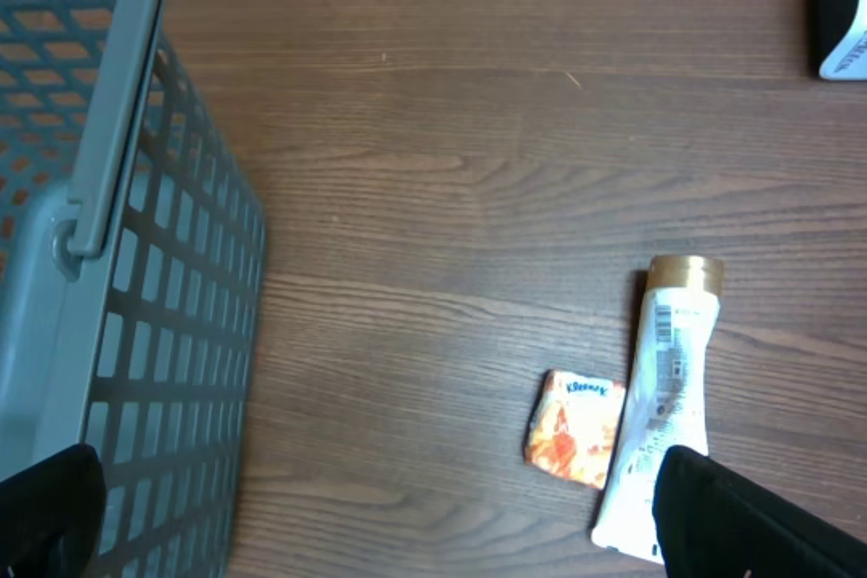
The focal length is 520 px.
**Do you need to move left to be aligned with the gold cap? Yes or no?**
no

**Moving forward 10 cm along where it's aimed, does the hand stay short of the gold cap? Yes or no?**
yes

